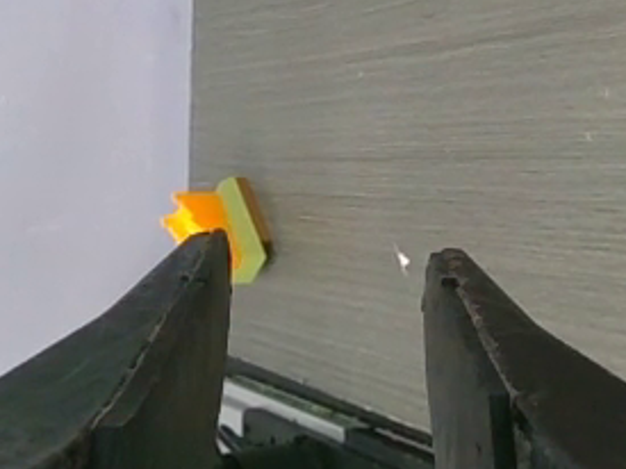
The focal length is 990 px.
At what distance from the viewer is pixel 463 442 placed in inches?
3.80

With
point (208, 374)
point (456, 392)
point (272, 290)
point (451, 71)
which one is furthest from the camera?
point (272, 290)

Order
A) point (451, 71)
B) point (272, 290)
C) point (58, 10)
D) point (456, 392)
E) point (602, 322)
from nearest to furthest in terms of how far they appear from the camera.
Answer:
point (456, 392), point (602, 322), point (451, 71), point (272, 290), point (58, 10)

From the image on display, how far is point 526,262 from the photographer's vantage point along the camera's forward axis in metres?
0.52

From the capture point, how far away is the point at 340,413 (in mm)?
677

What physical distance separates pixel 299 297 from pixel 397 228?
0.13 meters

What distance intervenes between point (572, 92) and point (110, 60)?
542 millimetres

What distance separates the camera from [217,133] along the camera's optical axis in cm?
82.8

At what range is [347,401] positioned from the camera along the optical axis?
0.67 metres

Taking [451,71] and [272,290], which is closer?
[451,71]

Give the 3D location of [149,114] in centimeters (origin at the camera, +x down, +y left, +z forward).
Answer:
(-11.5, 15.5, 93.7)

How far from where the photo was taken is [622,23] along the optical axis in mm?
453

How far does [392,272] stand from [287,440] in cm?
15.8

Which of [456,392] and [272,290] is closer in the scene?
[456,392]

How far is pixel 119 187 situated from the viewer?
927mm

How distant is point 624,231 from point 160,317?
15.33 inches

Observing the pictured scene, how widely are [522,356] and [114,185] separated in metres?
0.85

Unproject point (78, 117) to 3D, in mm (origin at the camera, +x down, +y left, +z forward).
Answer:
(-108, 214, 901)

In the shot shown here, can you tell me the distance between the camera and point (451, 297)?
0.378 ft

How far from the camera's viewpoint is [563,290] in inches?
19.48

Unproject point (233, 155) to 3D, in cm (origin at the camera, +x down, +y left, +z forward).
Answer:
(-6.5, 6.5, 80.6)

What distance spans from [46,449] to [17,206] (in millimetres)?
843

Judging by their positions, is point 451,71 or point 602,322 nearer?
point 602,322
